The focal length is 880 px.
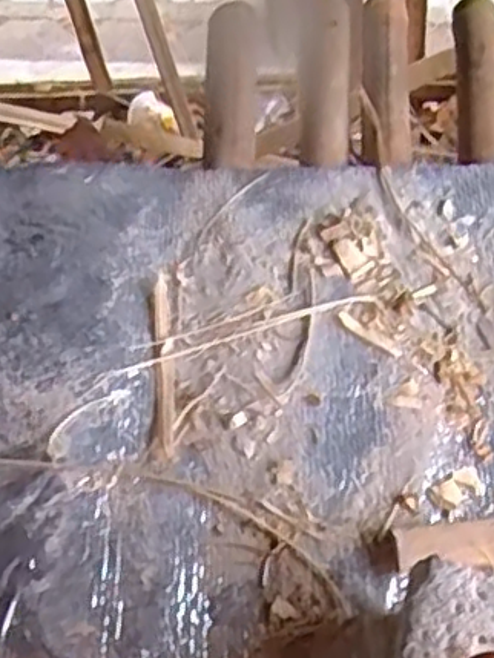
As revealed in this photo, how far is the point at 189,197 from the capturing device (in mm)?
679

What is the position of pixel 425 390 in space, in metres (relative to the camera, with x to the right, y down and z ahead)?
(0.120, 0.041, 0.582)

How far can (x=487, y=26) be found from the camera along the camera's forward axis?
758 millimetres

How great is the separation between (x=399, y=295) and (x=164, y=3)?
7.318 feet

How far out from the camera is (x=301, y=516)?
53.7 cm

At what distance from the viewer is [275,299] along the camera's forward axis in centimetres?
62.3

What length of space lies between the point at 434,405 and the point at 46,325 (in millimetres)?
272

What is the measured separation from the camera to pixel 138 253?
0.649m

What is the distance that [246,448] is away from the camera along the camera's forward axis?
1.852 feet

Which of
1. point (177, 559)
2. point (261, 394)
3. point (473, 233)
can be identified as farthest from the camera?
point (473, 233)

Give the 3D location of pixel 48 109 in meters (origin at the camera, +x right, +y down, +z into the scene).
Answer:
(-0.314, -0.345, 1.427)

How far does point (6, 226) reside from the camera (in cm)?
66.3

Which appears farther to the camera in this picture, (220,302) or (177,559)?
(220,302)

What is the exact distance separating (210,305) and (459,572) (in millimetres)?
279

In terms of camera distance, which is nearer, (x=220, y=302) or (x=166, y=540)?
(x=166, y=540)

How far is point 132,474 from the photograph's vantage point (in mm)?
554

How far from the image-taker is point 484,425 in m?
0.569

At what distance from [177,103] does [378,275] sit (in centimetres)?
71.8

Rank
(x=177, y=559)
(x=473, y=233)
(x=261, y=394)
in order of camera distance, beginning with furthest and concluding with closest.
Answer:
(x=473, y=233), (x=261, y=394), (x=177, y=559)

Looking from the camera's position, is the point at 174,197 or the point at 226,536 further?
the point at 174,197

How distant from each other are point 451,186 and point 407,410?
199 mm

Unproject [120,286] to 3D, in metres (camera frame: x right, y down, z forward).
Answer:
(-0.090, -0.030, 0.630)

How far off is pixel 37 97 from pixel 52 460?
3.239ft
